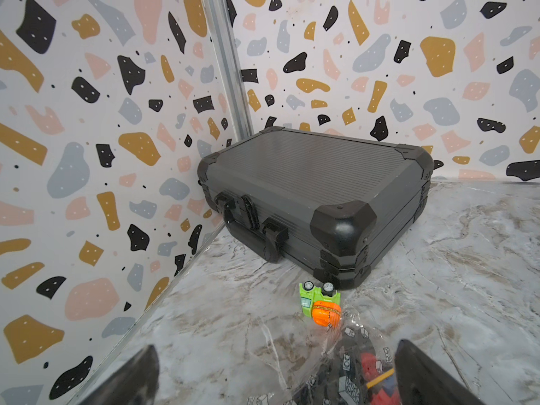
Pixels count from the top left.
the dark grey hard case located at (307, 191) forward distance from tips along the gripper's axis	21.4 centimetres
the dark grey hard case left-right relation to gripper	right
